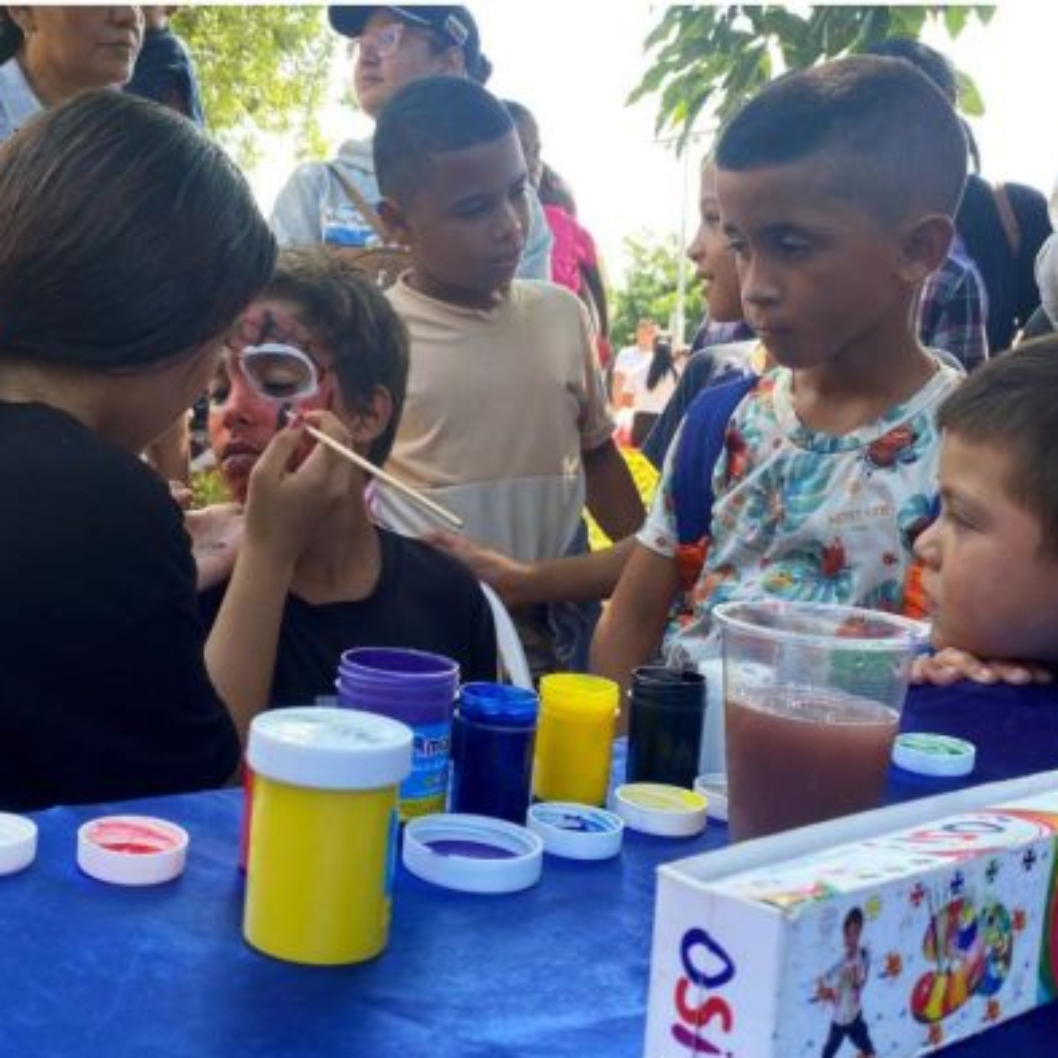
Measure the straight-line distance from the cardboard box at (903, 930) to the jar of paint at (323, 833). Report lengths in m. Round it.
I'd say 0.16 m.
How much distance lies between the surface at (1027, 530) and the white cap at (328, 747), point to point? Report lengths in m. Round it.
I'd say 0.48 m.
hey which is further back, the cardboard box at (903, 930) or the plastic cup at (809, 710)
The plastic cup.
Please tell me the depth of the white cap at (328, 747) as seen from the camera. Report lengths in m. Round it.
0.55 m, roughly.
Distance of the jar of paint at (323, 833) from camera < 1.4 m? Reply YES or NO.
YES
